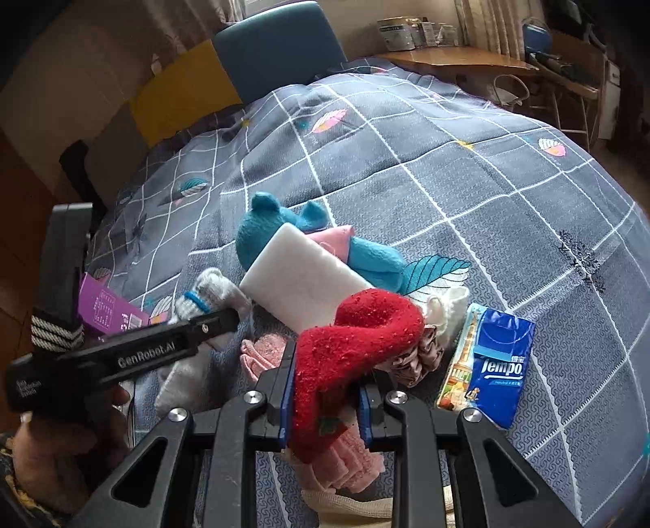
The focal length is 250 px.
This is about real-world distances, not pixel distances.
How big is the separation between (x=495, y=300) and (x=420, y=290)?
0.211 feet

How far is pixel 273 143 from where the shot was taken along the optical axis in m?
0.366

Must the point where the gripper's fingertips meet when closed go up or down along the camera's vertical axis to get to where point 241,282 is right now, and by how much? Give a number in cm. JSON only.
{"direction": "up", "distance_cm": 3.8}

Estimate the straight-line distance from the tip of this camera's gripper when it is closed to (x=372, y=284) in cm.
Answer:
7.6

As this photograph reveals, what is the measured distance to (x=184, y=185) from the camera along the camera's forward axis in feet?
1.517

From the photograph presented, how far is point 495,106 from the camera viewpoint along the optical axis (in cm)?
36.9

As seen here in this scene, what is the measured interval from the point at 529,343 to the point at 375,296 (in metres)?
0.112

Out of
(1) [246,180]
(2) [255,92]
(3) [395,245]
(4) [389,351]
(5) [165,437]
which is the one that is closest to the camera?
(5) [165,437]

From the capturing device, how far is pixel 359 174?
28.5 cm

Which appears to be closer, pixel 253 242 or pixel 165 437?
pixel 165 437

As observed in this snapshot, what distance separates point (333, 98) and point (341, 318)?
43.8cm

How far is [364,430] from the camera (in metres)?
0.069

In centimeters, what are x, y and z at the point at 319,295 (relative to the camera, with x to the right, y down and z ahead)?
(-0.2, 0.8, 16.3)

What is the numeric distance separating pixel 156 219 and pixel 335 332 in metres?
0.513

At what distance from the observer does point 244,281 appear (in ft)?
0.543

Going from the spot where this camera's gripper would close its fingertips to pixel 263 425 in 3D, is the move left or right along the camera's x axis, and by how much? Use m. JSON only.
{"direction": "left", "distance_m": 0.019}

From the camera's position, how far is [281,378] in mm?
87

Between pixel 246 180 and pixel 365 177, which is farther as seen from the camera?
pixel 246 180

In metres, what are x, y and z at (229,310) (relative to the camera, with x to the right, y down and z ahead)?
(-0.071, 0.021, 0.182)

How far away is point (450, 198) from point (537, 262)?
11.2cm

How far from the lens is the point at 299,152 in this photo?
0.344 metres

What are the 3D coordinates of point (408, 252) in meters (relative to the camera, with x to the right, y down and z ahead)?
(0.076, -0.028, 0.213)

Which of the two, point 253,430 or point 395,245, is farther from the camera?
point 395,245

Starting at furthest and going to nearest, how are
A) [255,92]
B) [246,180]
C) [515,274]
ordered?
[255,92]
[246,180]
[515,274]

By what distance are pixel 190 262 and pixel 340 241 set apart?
0.208 meters

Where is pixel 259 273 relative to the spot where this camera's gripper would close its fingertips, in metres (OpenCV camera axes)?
(-0.043, -0.043, 0.034)

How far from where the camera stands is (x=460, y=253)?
7.62 inches
